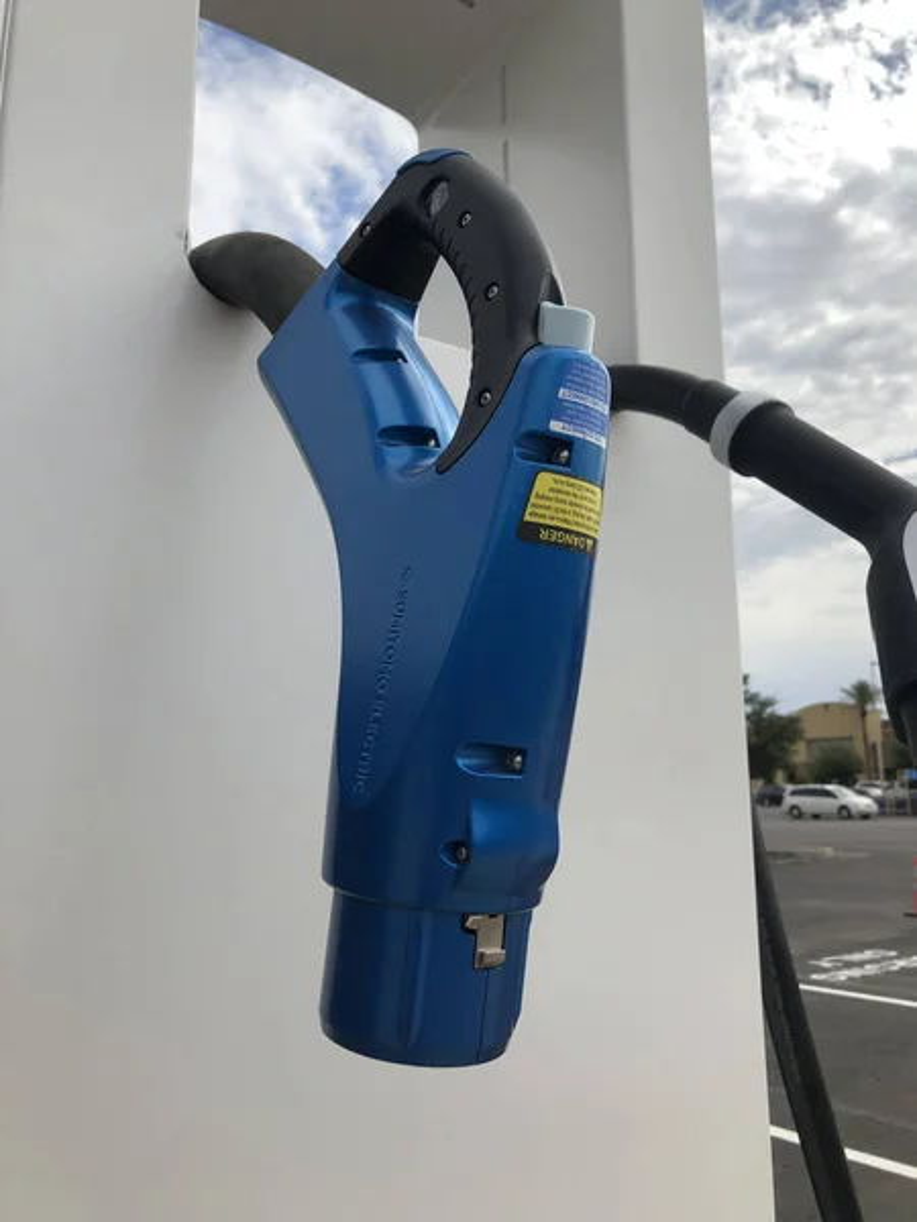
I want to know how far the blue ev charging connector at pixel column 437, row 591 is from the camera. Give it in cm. Depth: 60.1 centimetres.
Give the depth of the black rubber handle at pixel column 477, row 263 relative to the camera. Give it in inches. Its depth is about 23.8 inches.
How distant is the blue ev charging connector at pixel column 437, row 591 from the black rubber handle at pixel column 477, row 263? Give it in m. ~0.119 metres
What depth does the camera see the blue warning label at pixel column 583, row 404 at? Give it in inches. About 23.7 inches from the camera.
